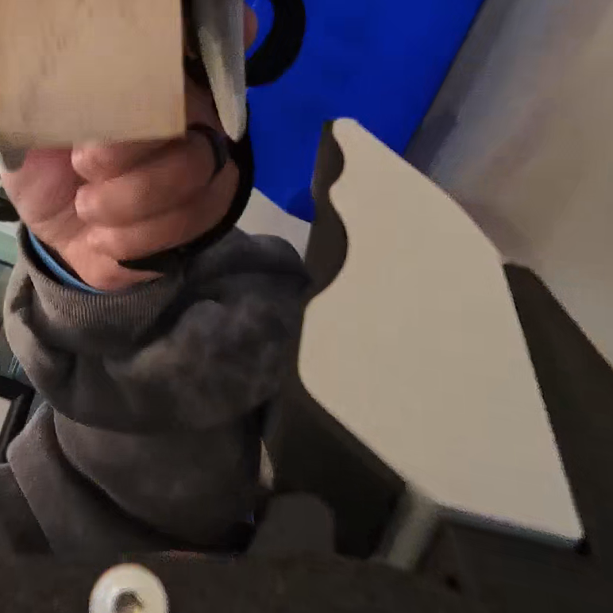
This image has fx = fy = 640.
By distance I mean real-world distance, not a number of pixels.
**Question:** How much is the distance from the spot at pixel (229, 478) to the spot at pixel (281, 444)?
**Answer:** 12.7 in

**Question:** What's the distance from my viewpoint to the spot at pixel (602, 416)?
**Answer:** 3.3 in

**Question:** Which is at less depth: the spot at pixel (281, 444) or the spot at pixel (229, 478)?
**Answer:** the spot at pixel (281, 444)

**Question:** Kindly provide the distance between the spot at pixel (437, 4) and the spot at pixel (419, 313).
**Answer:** 12.3 in

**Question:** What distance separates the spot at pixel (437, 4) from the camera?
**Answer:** 13.7 in

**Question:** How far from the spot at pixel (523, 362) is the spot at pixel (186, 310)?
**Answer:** 10.0 in

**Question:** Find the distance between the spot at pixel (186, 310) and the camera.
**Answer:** 12.8 in

